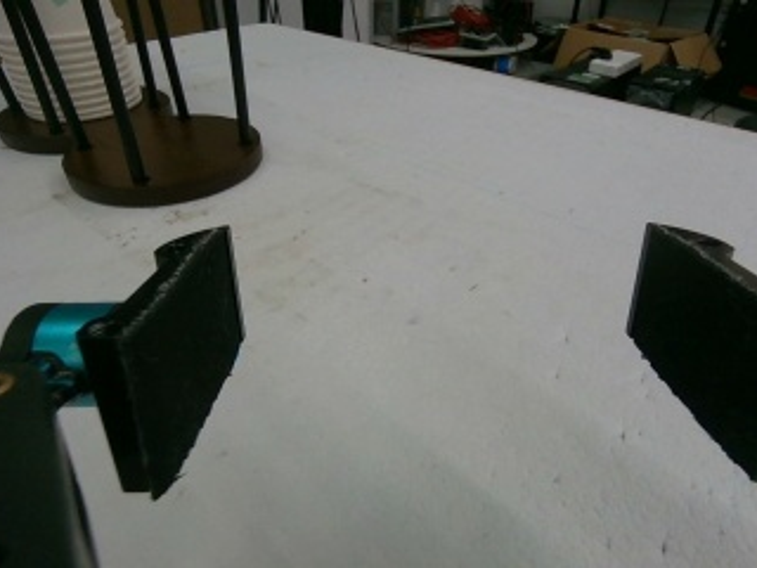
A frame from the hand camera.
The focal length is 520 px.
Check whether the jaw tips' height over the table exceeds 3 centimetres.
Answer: yes
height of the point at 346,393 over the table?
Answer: Its height is 0.0 centimetres.
